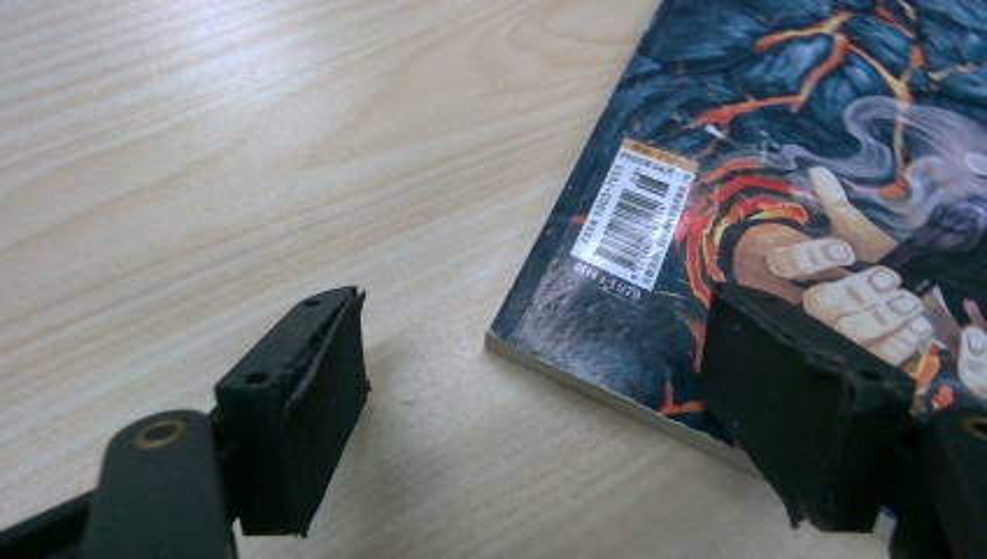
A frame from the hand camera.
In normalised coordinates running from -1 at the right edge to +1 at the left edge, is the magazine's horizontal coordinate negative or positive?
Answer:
Negative.
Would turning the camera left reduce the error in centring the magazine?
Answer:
No.
